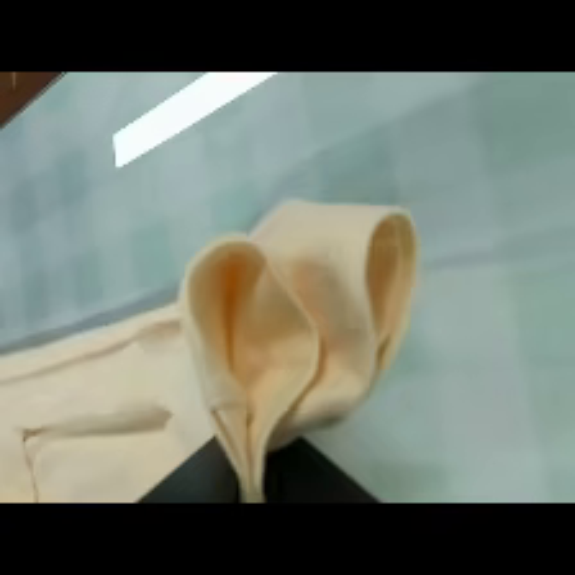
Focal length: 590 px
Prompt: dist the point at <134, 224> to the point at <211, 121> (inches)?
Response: approx 3.8 inches

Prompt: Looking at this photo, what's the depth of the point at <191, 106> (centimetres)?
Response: Depth: 35.9 centimetres.

